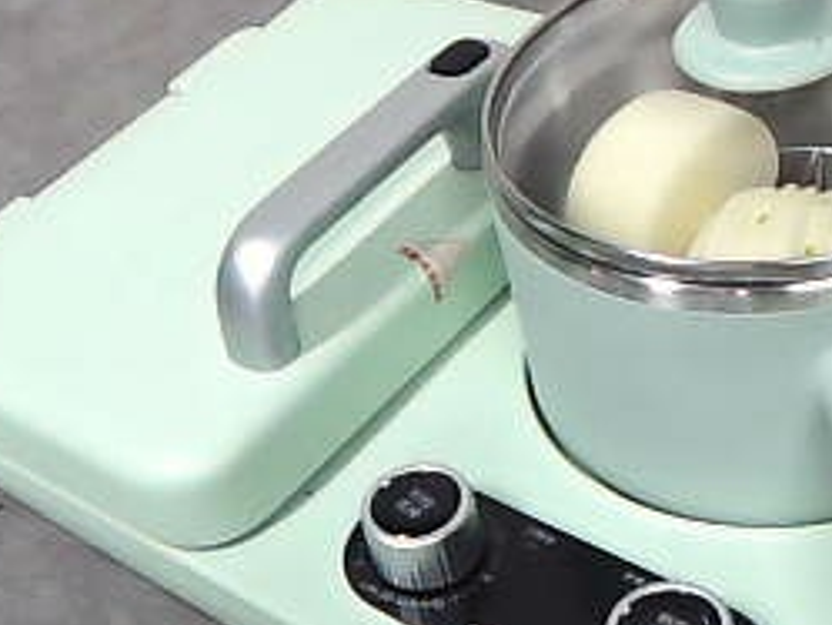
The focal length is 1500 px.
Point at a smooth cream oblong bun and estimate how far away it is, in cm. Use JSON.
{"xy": [656, 168], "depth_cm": 42.4}
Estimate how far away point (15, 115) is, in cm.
76.4
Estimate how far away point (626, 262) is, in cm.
37.0
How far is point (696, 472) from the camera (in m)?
0.41
